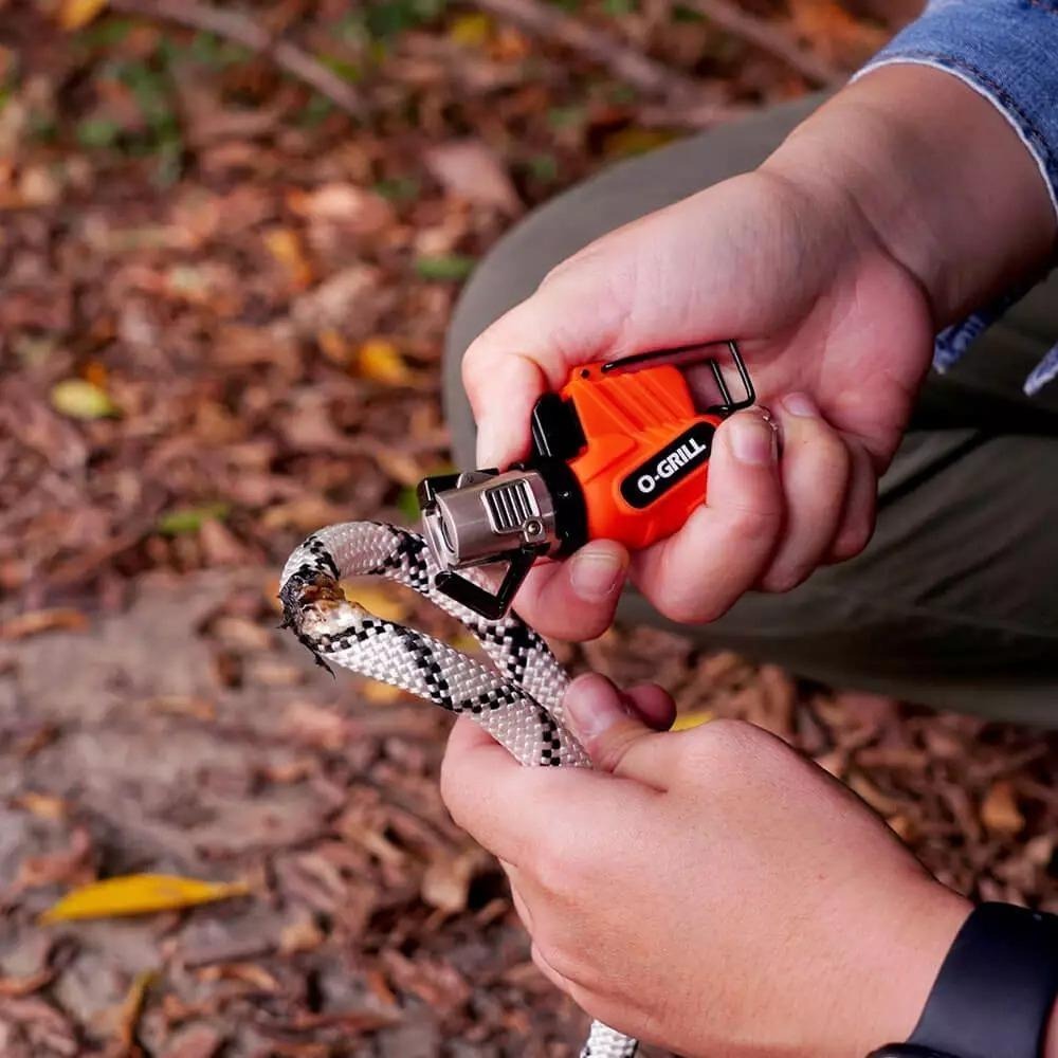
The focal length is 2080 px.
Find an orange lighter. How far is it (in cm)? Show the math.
Location: (583, 475)
Opposite edges: (437, 577), (745, 370)
Size in the image = sqrt((745 - 437)**2 + (577 - 370)**2) = 371 px
Real size ~ 8.5 cm
Distance from the camera = focal length * real size / size in the image = 2080 * 8.5 / 371 = 47.7 cm
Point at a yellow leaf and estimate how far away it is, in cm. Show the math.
Location: (140, 895)
Opposite edges: (40, 916), (245, 885)
Size in the image = sqrt((245 - 40)**2 + (916 - 885)**2) = 207 px
Real size ~ 6.1 cm
Distance from the camera = focal length * real size / size in the image = 2080 * 6.1 / 207 = 61.3 cm
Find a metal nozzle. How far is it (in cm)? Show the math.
Location: (487, 531)
Opposite edges: (469, 606), (503, 473)
Size in the image = sqrt((503 - 469)**2 + (606 - 473)**2) = 137 px
Real size ~ 3.1 cm
Distance from the camera = focal length * real size / size in the image = 2080 * 3.1 / 137 = 47.1 cm
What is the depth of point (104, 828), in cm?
64.1
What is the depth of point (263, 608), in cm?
73.2
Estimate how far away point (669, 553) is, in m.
0.496
